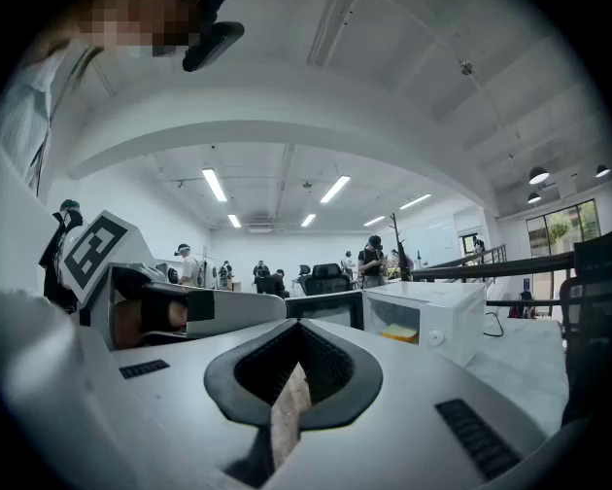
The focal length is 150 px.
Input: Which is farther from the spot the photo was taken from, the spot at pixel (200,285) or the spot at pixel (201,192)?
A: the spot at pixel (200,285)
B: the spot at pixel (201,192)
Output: B
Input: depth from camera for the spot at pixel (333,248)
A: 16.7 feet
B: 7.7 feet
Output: A
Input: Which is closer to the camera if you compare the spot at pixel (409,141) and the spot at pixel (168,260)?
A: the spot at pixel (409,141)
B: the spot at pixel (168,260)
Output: A
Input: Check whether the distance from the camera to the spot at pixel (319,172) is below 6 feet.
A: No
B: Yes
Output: A
